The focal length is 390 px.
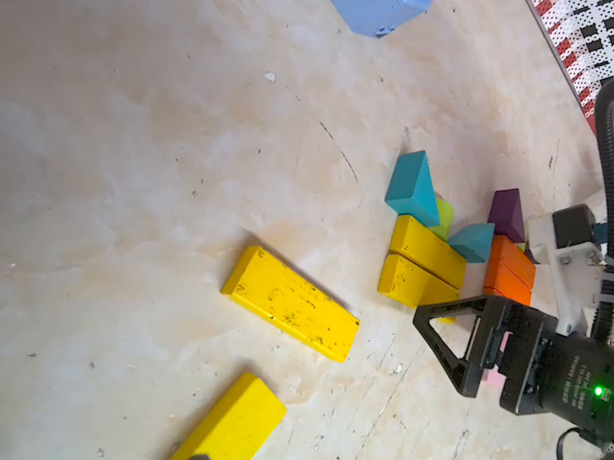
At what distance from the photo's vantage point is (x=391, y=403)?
30.1 centimetres

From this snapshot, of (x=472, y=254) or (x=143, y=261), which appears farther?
(x=472, y=254)

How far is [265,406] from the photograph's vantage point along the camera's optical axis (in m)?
0.23

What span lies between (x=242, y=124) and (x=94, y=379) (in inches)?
5.55

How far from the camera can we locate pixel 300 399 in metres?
0.26

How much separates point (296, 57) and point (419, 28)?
0.467 feet

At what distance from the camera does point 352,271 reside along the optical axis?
286mm

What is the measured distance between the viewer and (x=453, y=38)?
1.229 ft

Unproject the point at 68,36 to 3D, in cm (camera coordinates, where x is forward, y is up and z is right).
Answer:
(20.5, 7.7, -9.8)

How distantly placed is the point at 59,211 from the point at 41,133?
0.03 meters

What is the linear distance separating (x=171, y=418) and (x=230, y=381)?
32 mm

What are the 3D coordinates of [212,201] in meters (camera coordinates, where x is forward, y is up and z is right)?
(0.234, 0.014, -0.048)

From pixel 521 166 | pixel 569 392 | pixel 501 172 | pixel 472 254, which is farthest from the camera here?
pixel 521 166

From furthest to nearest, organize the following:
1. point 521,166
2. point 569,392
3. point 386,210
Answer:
1. point 521,166
2. point 386,210
3. point 569,392

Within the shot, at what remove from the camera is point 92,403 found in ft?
0.65

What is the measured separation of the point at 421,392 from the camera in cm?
32.4

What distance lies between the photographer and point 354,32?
299mm

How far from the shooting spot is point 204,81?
0.774 ft

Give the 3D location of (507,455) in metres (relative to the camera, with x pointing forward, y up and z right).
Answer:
(0.403, -0.248, 0.232)

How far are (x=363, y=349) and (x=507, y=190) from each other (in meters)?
0.24

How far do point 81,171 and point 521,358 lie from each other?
0.26m

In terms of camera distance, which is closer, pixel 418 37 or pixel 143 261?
pixel 143 261

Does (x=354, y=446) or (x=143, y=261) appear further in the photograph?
(x=354, y=446)
